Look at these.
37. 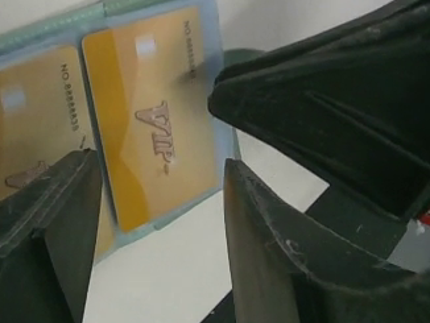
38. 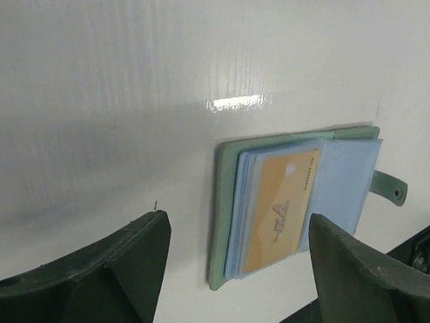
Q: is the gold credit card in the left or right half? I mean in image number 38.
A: Right
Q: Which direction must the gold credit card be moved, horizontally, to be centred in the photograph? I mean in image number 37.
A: Right
